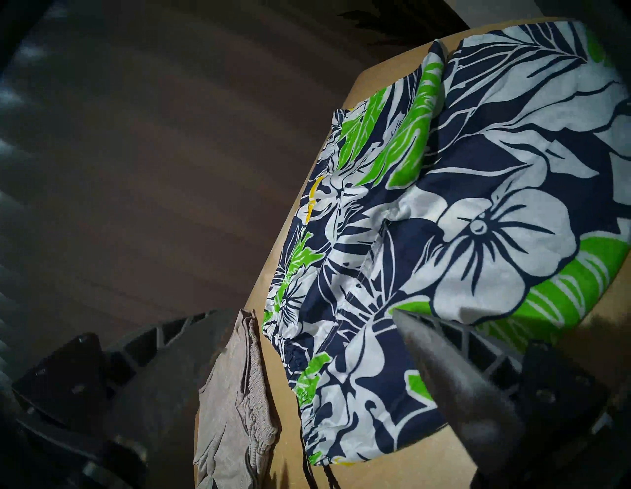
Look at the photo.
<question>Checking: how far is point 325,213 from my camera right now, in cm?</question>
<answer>37.9 centimeters</answer>
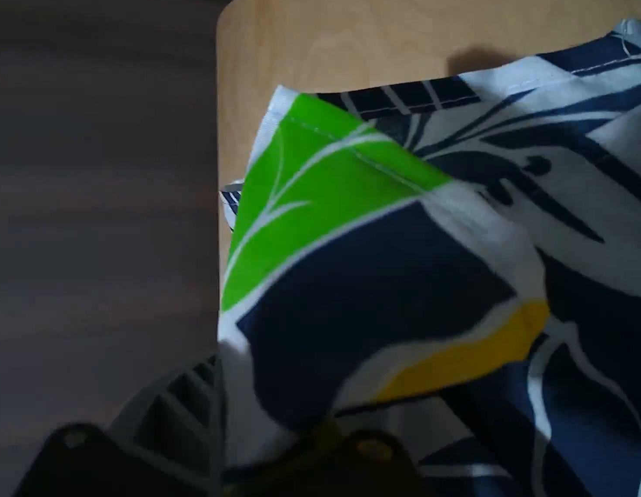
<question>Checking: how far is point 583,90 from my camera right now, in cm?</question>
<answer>14.3 centimeters</answer>
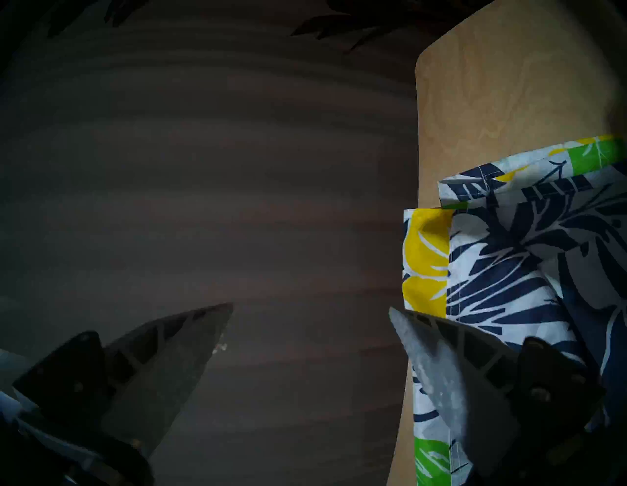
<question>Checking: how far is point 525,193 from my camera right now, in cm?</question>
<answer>14.3 centimeters</answer>
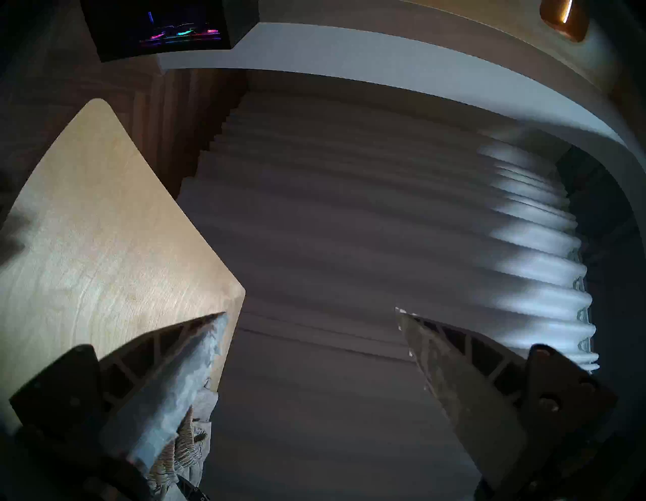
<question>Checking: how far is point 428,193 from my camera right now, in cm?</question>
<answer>152.9 centimeters</answer>
